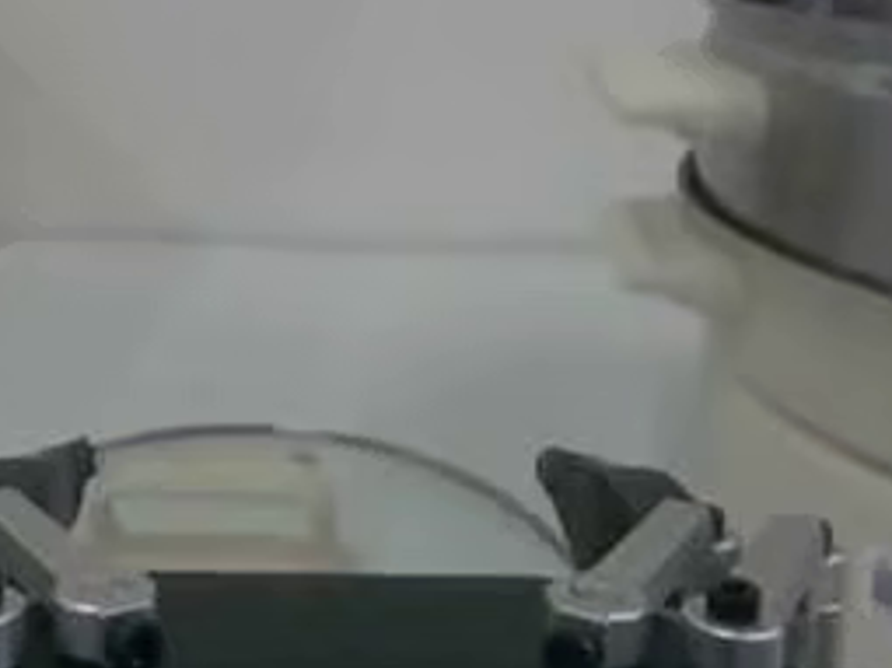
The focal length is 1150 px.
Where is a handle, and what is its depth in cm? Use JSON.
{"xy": [673, 92], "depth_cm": 38.0}
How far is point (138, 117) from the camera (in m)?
0.80
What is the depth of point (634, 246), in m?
0.43
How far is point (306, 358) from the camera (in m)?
0.63
